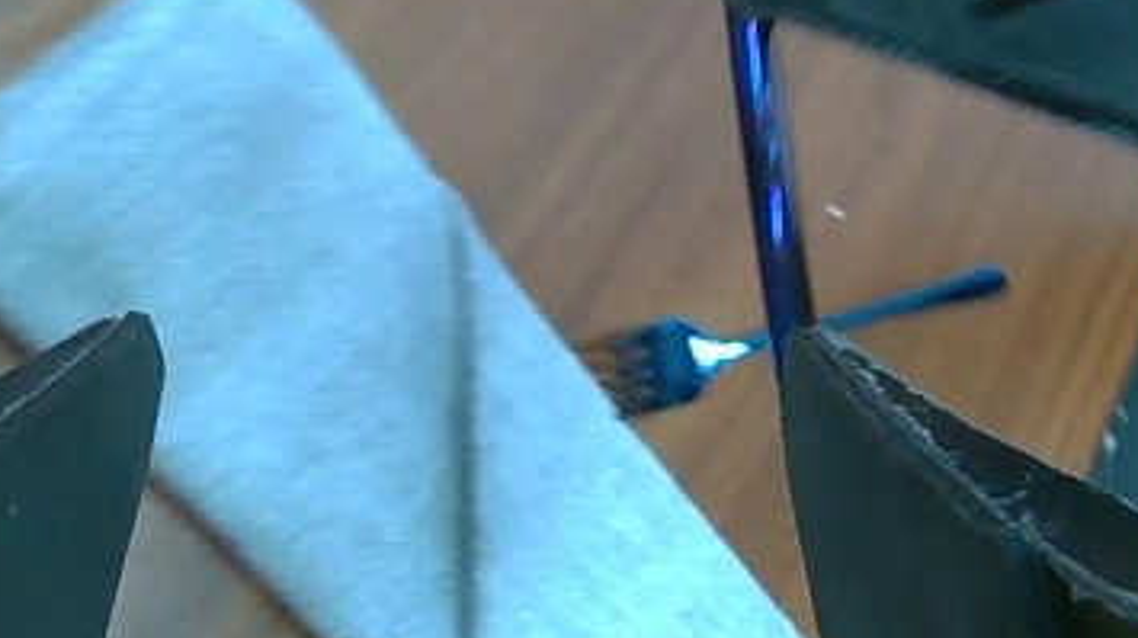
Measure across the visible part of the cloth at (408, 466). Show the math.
True size ≈ 8.4 cm
Endpoints: (270, 584), (559, 340)
Size in the image = √((559 − 270)² + (584 − 340)²) = 378 px
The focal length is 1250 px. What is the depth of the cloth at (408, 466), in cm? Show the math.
Distance = focal length × true size / size in the image = 1250 × 8.4 / 378 = 27.8 cm
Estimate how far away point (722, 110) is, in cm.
38.5
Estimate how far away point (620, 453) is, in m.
0.30
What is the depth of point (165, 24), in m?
0.24
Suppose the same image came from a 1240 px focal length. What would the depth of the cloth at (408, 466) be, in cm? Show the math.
Distance = focal length × true size / size in the image = 1240 × 8.4 / 378 = 27.6 cm
